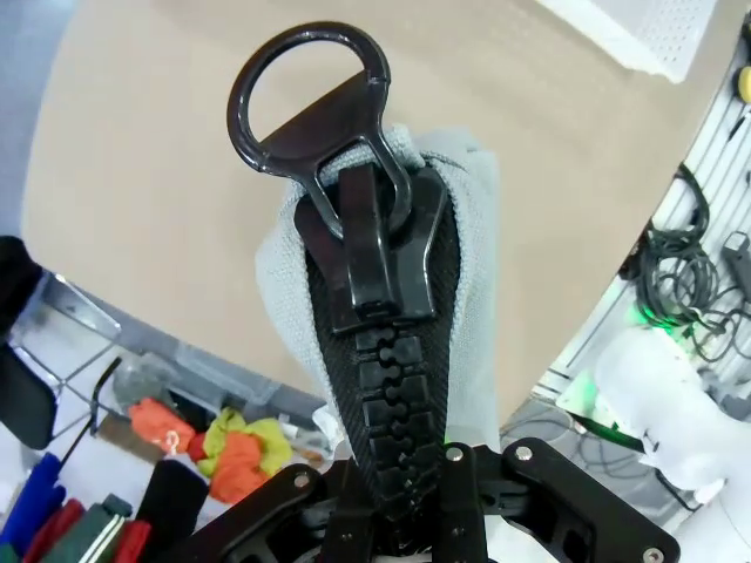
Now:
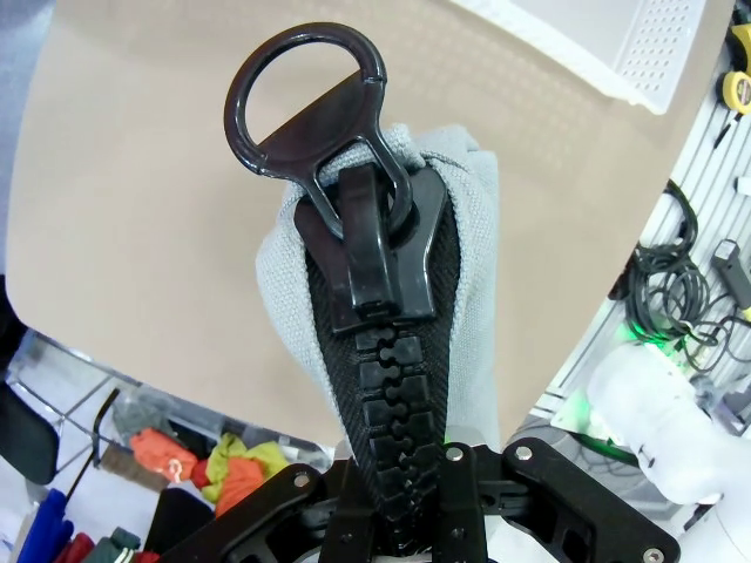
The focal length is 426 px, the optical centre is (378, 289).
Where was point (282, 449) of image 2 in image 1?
[281, 427]
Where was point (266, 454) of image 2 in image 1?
[265, 430]
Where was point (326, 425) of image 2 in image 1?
hidden
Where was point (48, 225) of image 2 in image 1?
[71, 161]
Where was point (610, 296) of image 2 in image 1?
[621, 274]
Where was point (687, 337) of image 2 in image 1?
[695, 324]
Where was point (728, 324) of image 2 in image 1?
[735, 317]
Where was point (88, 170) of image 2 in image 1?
[117, 107]
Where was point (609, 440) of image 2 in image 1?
[614, 424]
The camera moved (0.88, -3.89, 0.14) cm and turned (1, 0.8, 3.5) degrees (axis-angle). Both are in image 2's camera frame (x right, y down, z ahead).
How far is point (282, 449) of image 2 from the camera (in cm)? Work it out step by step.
In image 1: (281, 427)
Lens distortion: too large to triangulate
Depth by eye ≈ 147.4 cm
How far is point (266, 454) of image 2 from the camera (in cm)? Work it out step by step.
In image 1: (265, 430)
Lens distortion: too large to triangulate
Depth by eye ≈ 142.9 cm
